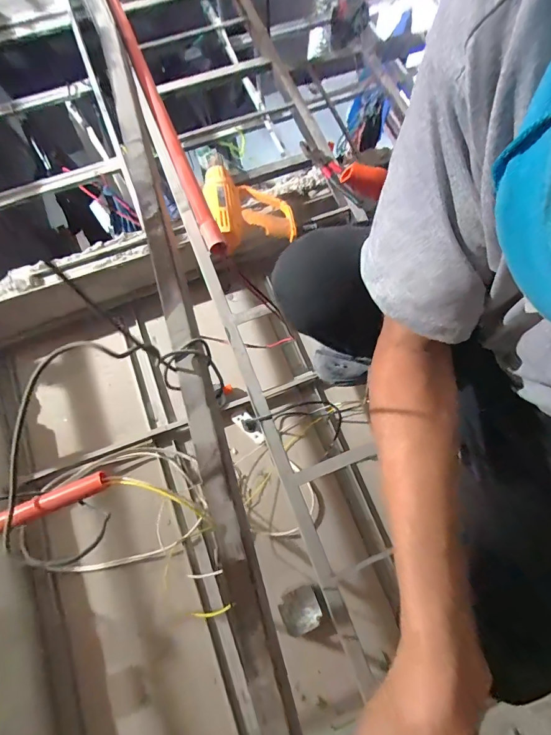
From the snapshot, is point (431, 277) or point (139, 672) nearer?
point (431, 277)

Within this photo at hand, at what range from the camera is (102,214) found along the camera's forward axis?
2.354 m

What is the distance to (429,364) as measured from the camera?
0.323 metres

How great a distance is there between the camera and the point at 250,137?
1435 millimetres

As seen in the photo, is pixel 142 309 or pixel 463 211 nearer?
pixel 463 211

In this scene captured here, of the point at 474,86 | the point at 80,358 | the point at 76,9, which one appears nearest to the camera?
the point at 474,86

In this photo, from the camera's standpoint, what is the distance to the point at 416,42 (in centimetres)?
124.1

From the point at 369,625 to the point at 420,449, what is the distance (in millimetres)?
773

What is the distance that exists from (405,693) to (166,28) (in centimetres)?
154.2

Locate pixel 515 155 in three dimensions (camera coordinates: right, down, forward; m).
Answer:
(0.100, -0.088, 0.151)

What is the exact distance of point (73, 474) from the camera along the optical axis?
928 mm

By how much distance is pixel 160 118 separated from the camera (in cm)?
66.3

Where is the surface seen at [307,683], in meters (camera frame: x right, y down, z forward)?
(0.073, 0.718, 0.826)

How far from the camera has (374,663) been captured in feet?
2.663

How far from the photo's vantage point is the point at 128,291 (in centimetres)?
106.5

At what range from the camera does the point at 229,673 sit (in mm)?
821

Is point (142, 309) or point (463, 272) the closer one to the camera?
point (463, 272)

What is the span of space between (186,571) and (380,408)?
802mm

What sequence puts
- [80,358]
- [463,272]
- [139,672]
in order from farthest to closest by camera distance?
[80,358]
[139,672]
[463,272]

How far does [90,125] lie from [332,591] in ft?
6.380

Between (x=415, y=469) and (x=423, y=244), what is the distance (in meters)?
0.171

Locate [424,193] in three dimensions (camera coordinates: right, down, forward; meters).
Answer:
(0.098, -0.115, 0.239)

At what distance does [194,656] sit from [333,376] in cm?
72.5
